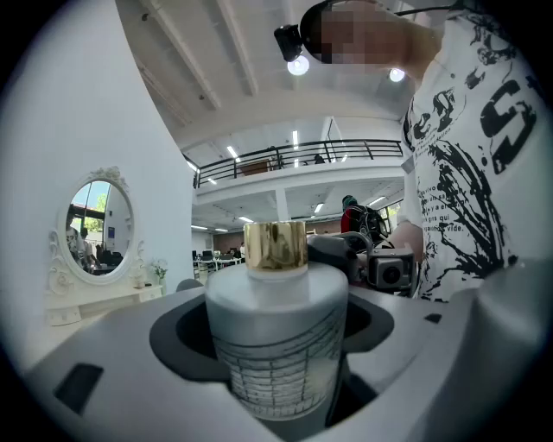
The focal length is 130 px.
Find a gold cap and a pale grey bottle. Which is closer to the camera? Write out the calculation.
Gold cap: pixel (275, 245), depth ~ 6.9 cm
Pale grey bottle: pixel (277, 337), depth ~ 4.6 cm
Compare the depths: 4.6 < 6.9
Answer: pale grey bottle
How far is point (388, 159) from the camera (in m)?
2.778
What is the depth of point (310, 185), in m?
3.130
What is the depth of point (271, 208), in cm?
463.8
